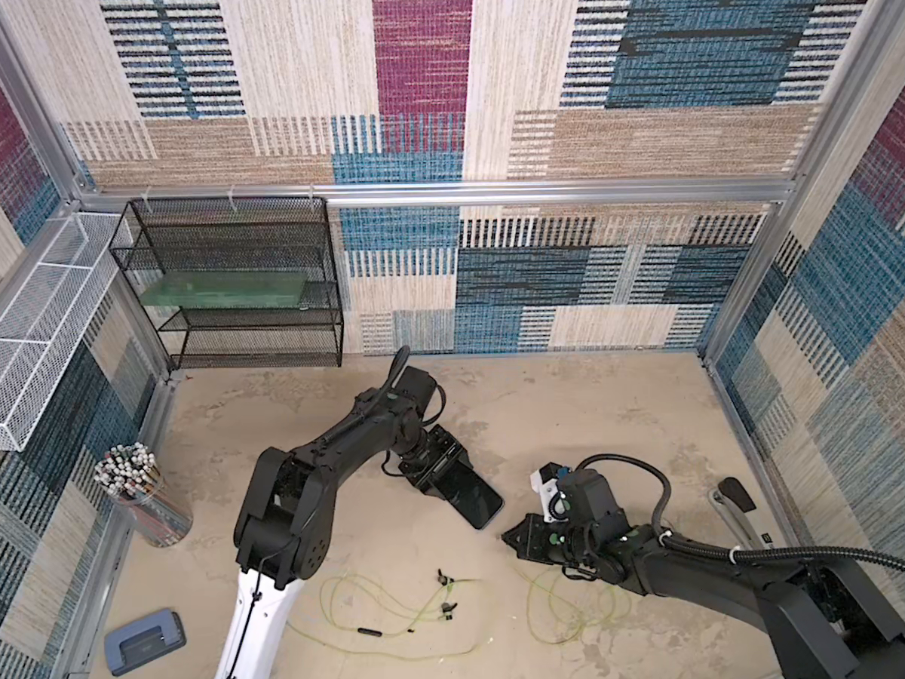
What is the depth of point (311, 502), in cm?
61.0
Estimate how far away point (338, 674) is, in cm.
83.4
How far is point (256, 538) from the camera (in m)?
0.624
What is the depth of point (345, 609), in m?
0.893
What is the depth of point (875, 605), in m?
0.470
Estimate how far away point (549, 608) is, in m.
0.893
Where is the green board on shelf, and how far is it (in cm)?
(183, 289), 99.6 cm
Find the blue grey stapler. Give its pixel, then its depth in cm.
(157, 633), 84.8 cm
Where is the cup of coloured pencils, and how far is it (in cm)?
(160, 516), 91.2 cm
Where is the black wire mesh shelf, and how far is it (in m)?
(216, 277), 1.085 m
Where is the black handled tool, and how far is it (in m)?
(729, 496), 0.961 m
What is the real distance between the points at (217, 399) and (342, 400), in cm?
25.5
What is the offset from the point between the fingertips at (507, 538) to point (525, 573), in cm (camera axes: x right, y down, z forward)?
3.1, 6.0, 1.0
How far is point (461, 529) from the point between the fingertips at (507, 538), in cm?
9.9
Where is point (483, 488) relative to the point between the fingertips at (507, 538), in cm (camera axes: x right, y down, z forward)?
-3.0, -7.2, 6.3
